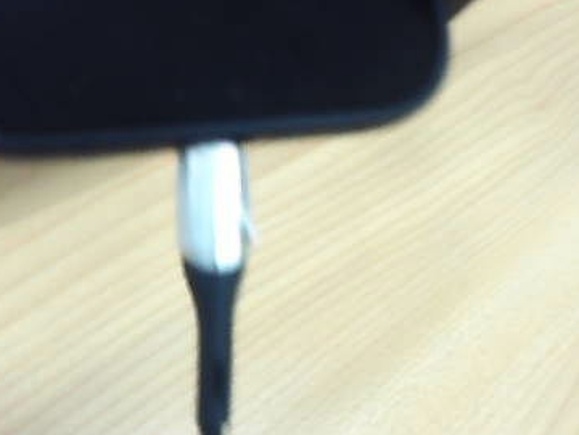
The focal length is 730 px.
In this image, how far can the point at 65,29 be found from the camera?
4.11 inches

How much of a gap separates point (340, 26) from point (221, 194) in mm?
34

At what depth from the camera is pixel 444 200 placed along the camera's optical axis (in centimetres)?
26.4

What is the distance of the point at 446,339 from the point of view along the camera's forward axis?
23.8 centimetres

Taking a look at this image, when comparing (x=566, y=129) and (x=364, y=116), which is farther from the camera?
(x=566, y=129)

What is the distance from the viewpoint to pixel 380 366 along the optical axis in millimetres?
220

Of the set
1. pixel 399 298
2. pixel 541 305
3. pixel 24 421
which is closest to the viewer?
pixel 24 421

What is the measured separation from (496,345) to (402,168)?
0.07m

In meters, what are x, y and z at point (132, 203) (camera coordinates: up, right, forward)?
(0.004, -0.042, 0.196)

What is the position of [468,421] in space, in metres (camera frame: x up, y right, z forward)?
(-0.064, 0.057, 0.230)

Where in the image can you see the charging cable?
(209, 364)

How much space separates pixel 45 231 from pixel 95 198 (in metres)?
0.02

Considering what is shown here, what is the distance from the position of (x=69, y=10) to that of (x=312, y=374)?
0.13 metres

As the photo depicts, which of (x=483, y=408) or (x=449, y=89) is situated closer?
(x=483, y=408)

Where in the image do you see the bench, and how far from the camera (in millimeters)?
[497, 316], 255 millimeters

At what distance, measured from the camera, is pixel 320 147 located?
0.790 feet

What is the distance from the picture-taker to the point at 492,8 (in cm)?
32.9

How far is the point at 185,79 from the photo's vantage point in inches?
4.29

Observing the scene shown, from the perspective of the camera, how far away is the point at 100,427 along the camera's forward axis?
170 millimetres
